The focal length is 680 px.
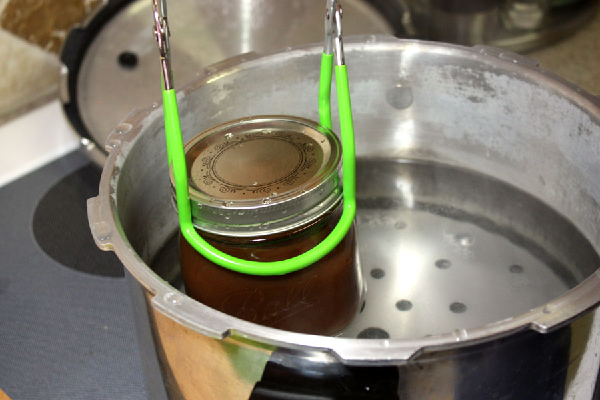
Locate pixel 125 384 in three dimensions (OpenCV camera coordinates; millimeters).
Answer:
(-145, 152, 563)

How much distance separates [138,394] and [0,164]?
1.31 feet

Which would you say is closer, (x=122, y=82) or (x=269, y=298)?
(x=269, y=298)

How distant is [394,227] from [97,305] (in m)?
0.29

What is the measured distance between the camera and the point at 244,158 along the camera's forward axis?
1.38ft

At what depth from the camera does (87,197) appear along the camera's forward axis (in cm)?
75

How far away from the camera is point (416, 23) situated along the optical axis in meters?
0.96

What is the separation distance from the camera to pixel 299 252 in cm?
40

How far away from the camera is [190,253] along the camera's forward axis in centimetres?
41

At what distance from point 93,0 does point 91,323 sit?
1.52 feet

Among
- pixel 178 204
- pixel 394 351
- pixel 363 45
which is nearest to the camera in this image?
pixel 394 351

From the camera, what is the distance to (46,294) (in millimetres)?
650

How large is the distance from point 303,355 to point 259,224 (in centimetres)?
9

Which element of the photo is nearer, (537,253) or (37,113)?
(537,253)

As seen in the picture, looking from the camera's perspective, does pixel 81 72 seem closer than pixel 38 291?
No

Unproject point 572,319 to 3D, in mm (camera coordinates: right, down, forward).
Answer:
(126, 55, 315)

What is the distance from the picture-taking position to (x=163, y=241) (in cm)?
53

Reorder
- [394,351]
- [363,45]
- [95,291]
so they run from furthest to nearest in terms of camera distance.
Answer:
[95,291], [363,45], [394,351]

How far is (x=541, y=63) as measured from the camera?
3.10 ft

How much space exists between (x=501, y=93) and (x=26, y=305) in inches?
18.3

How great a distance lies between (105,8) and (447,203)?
48cm

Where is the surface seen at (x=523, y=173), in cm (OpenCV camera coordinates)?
(18, -2, 55)

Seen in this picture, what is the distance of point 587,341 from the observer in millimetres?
350
